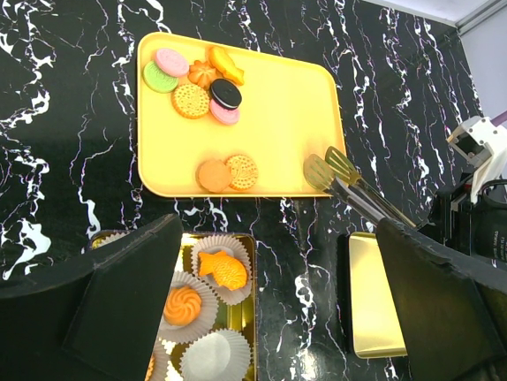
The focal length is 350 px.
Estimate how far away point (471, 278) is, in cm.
8.1
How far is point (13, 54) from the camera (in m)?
0.373
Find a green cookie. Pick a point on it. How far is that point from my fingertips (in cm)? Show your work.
Where the fingertips would meet: at (279, 225), depth ≈ 14.9 cm
Green cookie: at (163, 84), depth ≈ 43.6 cm
Forward = object depth − fingertip depth = 43.6 − 14.9 = 28.7 cm
Right of the fingertips ≈ -15.1 cm
Down from the fingertips ≈ -14.2 cm
Distance = √(forward² + right² + down²) = √(28.7² + (-15.1)² + (-14.2)²) = 35.4 cm
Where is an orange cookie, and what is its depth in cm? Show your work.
Location: (191, 100)
Edges: (172, 101), (208, 101)
Size in the image = 208 − 172 = 36 px
True size ≈ 4.6 cm
Depth = focal length × true size / size in the image = 350 × 4.6 / 36 = 44.7 cm
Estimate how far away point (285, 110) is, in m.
0.527
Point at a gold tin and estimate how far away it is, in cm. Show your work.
Location: (377, 336)
Edges: (371, 234), (380, 356)
Size in the image = √((380 − 371)² + (356 − 234)²) = 122 px
True size ≈ 17.7 cm
Depth = focal length × true size / size in the image = 350 × 17.7 / 122 = 50.8 cm
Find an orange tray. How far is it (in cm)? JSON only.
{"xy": [289, 122], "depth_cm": 52.4}
